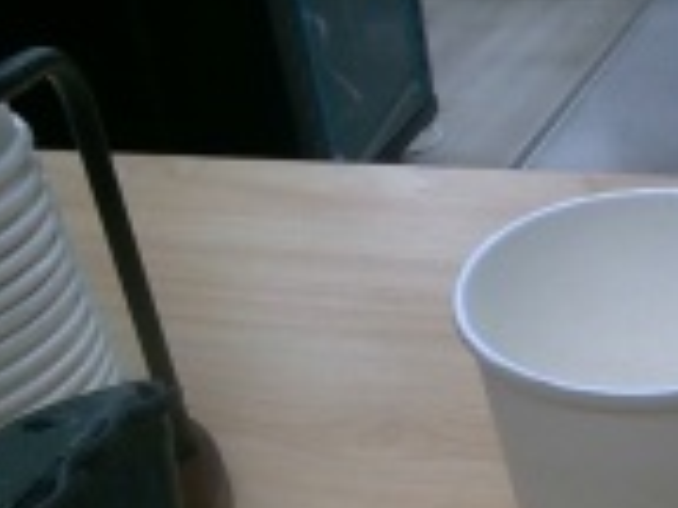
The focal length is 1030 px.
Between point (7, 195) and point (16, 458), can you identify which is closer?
point (16, 458)

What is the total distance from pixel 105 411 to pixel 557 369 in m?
0.147

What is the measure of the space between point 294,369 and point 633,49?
2.442 meters

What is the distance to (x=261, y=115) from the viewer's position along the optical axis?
62.86 inches

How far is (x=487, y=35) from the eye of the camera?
112.69 inches

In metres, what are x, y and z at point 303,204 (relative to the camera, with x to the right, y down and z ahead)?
(-0.013, -0.021, 0.465)

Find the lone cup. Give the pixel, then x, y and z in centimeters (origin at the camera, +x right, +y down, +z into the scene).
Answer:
[656, 430], at (5.2, 2.9, 16.0)

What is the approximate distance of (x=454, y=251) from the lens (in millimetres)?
403

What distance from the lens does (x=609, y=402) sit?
0.521ft

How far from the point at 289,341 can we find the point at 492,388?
189 mm

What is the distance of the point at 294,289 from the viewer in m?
0.398

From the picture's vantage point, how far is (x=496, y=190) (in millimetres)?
444

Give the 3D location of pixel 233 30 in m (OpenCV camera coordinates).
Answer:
(-0.133, -0.307, 1.536)

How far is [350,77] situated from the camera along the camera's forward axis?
1847mm

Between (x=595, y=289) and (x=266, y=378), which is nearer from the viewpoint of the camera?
(x=595, y=289)

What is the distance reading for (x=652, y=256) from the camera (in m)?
0.218

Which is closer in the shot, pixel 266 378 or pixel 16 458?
pixel 16 458

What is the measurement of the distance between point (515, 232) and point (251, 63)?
1.385 m
